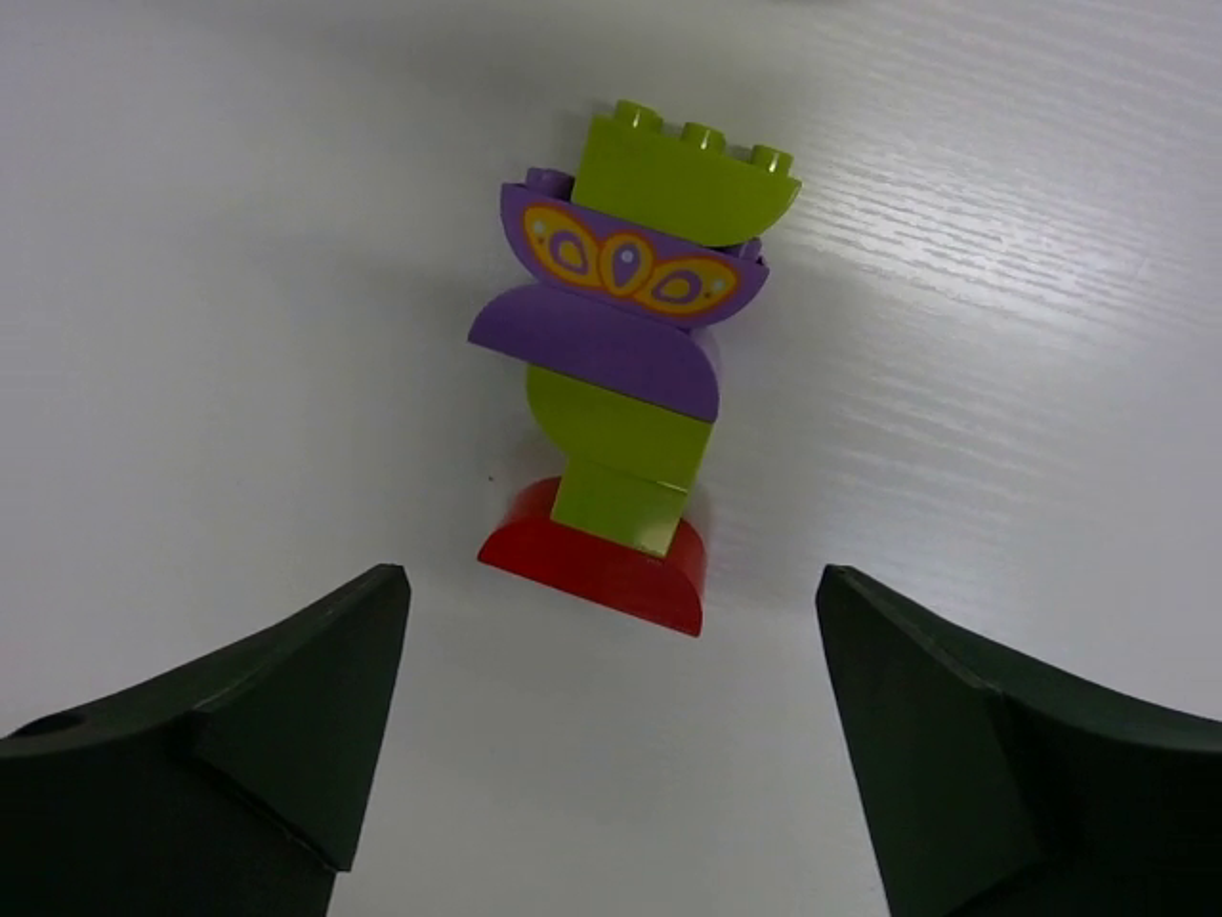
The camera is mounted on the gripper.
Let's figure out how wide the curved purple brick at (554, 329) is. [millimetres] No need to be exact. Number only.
18
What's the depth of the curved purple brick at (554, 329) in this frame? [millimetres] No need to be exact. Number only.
177
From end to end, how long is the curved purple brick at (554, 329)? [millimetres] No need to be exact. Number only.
57
